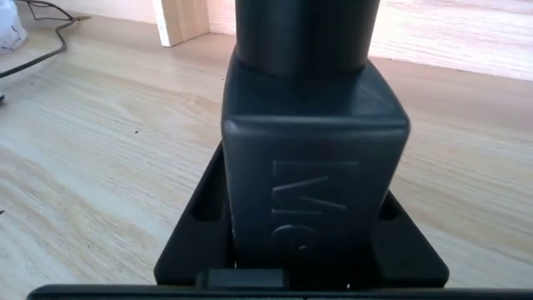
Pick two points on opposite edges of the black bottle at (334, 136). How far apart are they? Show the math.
True span ≈ 3.7 cm
Endpoints: (222, 136), (407, 136)
Span in pixels = 407 - 222 = 185 px
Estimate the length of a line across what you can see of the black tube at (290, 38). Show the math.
True span ≈ 3.0 cm
Endpoints: (237, 38), (371, 38)
Span in pixels = 371 - 237 = 134 px
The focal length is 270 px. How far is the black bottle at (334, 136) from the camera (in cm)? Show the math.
Depth = focal length × true span / span in pixels = 270 × 3.7 / 185 = 5.4 cm
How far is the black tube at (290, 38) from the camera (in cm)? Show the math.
Depth = focal length × true span / span in pixels = 270 × 3.0 / 134 = 6.0 cm
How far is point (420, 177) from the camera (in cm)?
20.0
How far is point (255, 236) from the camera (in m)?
0.071
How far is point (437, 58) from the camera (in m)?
0.359
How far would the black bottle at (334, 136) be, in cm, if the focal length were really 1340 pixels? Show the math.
Depth = focal length × true span / span in pixels = 1340 × 3.7 / 185 = 26.8 cm
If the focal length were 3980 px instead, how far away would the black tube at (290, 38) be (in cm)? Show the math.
Depth = focal length × true span / span in pixels = 3980 × 3.0 / 134 = 89.1 cm
